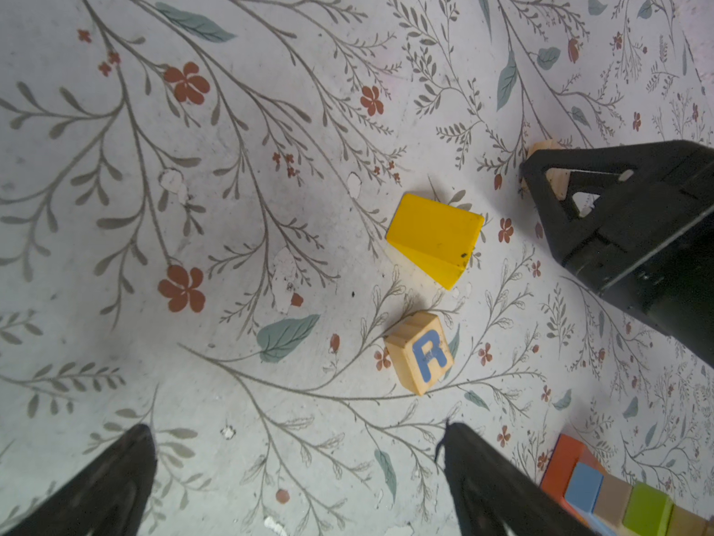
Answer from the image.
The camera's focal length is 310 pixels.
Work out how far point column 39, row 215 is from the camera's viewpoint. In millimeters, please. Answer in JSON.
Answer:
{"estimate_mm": 86}
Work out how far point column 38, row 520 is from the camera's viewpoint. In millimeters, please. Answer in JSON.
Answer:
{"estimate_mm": 51}
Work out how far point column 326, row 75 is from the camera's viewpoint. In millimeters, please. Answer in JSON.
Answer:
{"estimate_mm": 147}
